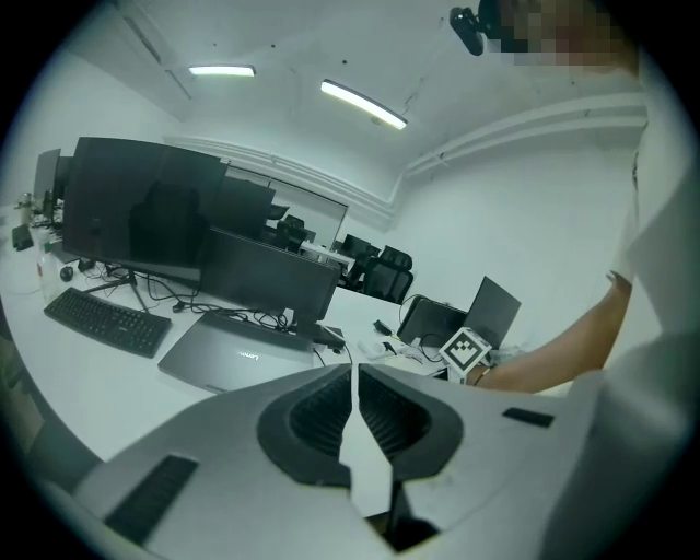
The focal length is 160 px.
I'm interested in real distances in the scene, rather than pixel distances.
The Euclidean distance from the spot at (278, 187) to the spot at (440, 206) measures 10.5 ft.
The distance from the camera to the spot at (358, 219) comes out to 11.5 ft.
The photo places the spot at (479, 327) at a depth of 2.3 ft.
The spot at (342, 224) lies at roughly 11.5 ft from the camera.
